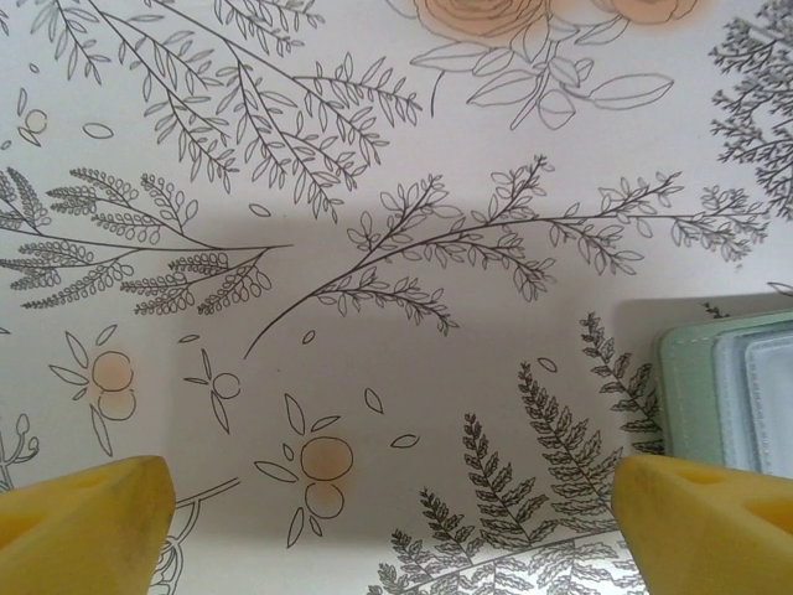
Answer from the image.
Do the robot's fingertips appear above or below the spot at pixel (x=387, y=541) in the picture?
The robot's fingertips appear above the spot at pixel (x=387, y=541) in the picture.

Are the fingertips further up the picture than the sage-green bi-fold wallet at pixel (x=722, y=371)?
No.

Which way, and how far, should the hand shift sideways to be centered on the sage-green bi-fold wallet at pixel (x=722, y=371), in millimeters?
My estimate is 68 mm to the right.

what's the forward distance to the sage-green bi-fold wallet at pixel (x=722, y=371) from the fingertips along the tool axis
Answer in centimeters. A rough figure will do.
Roughly 2 cm ahead of the tips.

